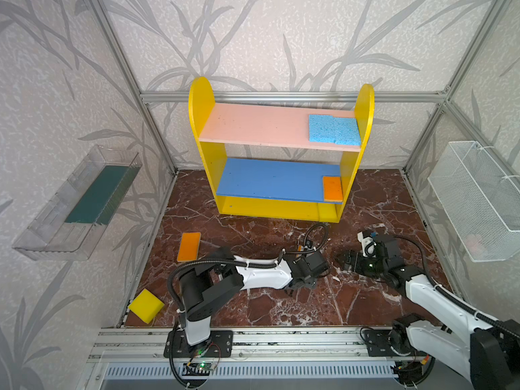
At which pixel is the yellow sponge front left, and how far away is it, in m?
(146, 305), 0.808 m
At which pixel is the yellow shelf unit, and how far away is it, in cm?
(299, 163), 123.6 cm
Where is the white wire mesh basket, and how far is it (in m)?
(494, 219), 0.636 m
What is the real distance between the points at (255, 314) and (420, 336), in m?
0.474
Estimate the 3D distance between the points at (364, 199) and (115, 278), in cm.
102.8
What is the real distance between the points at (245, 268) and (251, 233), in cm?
49.8
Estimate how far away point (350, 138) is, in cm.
73.3
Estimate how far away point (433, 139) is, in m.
1.091
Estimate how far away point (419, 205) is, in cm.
113.8
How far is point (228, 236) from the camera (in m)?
0.999
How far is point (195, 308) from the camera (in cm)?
45.1
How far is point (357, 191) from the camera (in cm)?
115.5
